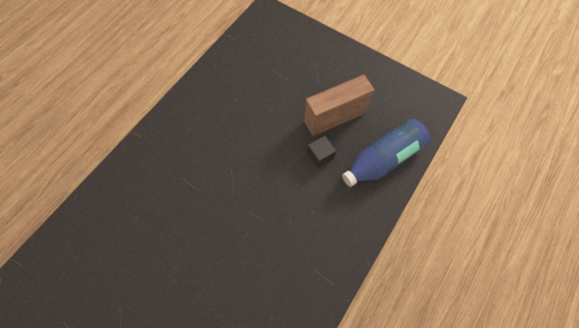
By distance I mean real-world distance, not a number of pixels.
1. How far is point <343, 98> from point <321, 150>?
11.4 cm
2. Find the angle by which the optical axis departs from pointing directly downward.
22°
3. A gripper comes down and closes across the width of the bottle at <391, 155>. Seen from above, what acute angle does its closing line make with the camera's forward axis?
34°
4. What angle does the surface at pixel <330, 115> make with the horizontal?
90°
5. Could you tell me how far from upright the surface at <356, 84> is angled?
90°
